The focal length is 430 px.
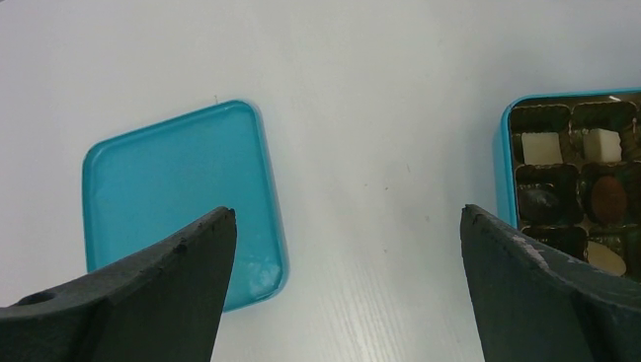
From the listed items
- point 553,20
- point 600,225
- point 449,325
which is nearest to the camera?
point 600,225

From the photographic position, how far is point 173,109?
17.07 inches

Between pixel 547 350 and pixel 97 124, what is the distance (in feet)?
1.548

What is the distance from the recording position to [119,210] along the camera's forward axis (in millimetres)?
424

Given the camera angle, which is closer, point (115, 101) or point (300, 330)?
point (300, 330)

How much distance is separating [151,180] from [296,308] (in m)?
0.187

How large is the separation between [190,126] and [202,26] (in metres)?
0.111

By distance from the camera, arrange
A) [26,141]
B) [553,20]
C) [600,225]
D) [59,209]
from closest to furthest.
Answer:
[600,225]
[553,20]
[59,209]
[26,141]

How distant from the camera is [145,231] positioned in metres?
0.411

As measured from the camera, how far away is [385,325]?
33.9 cm

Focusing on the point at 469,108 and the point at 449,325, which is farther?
the point at 469,108

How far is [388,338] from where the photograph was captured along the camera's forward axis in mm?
337

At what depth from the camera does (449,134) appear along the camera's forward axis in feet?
1.164

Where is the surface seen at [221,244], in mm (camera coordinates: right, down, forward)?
(-30, 19, 134)

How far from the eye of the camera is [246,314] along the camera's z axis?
0.372 m

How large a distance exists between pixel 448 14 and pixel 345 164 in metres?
0.168

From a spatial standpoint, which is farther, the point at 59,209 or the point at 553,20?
the point at 59,209

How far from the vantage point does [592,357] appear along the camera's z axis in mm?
65

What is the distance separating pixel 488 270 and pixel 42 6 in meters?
0.589

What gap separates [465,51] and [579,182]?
0.483 ft

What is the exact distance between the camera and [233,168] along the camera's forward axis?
0.400 m

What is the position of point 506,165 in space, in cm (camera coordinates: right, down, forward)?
(13.0, -1.1, 29.0)

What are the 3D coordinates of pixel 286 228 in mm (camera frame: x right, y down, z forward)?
(-28, 41, 377)
